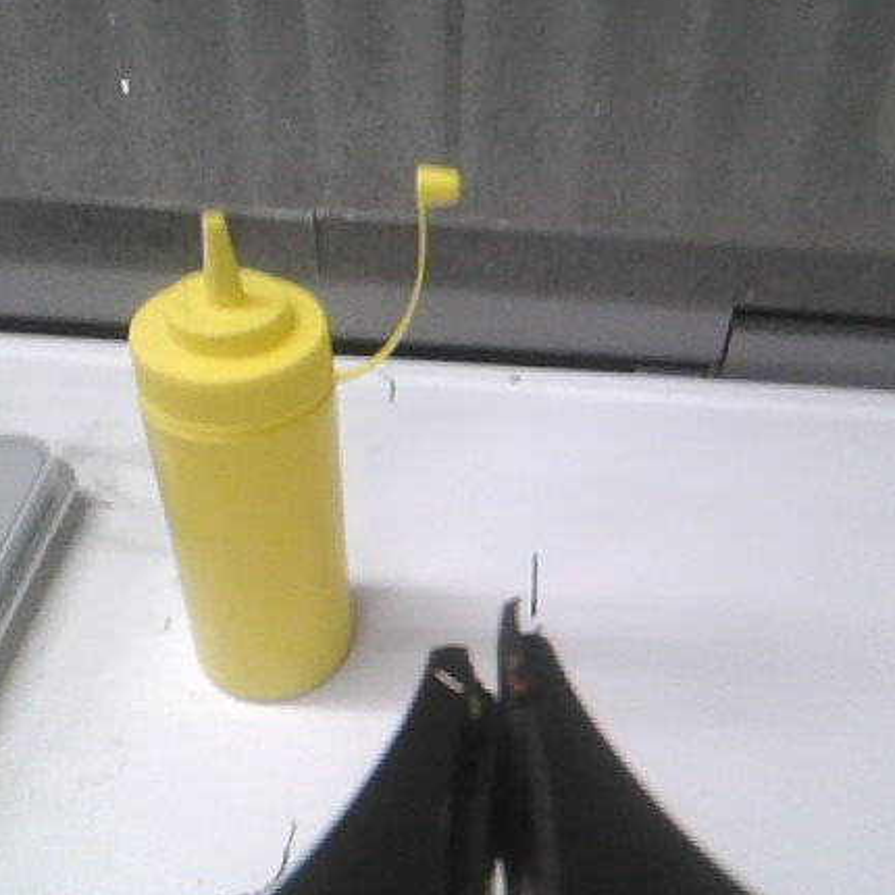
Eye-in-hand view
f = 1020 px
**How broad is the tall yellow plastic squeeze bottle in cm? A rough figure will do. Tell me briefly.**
It's about 6 cm across.

